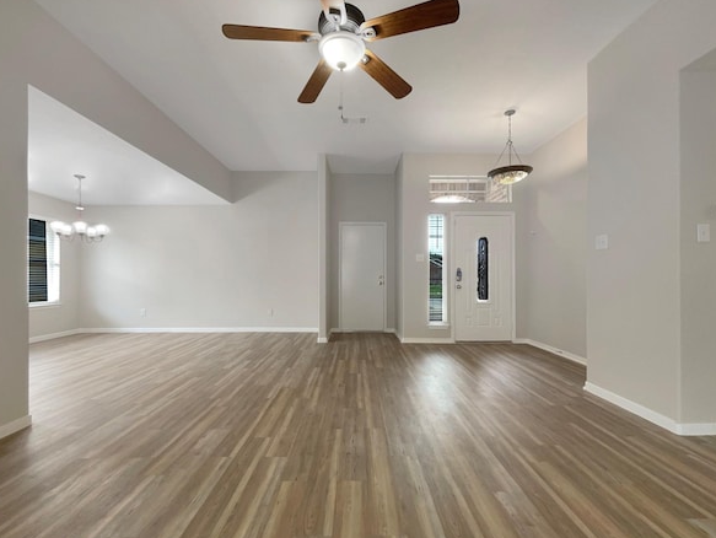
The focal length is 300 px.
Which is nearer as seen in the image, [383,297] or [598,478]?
[598,478]

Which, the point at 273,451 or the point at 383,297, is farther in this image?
the point at 383,297

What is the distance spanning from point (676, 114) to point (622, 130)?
0.42 meters

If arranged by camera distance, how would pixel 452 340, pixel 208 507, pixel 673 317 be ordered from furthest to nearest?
pixel 452 340, pixel 673 317, pixel 208 507

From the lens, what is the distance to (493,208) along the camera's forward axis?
523 centimetres

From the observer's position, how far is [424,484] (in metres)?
1.53

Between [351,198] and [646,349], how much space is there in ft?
16.3

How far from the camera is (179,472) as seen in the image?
164cm

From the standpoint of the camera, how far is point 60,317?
575cm

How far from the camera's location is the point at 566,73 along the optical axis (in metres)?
3.16

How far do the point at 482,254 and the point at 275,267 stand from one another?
3977mm

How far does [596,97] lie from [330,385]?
3.76 metres

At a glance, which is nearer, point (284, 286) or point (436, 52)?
point (436, 52)

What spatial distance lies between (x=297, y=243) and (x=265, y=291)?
3.91 ft

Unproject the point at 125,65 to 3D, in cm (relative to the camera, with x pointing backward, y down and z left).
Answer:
(-298, -197, 226)

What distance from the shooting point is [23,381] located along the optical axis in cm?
215

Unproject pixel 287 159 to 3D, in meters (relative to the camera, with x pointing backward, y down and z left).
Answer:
(-5.54, -1.99, 1.28)

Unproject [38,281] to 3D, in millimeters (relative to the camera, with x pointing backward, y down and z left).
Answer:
(-5531, 255, 5931)

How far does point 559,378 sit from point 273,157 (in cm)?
539

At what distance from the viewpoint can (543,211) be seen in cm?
474

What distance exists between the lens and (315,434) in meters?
2.06

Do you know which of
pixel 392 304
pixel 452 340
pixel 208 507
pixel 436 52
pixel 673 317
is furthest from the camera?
pixel 392 304

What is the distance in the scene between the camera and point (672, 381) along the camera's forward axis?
2.14m
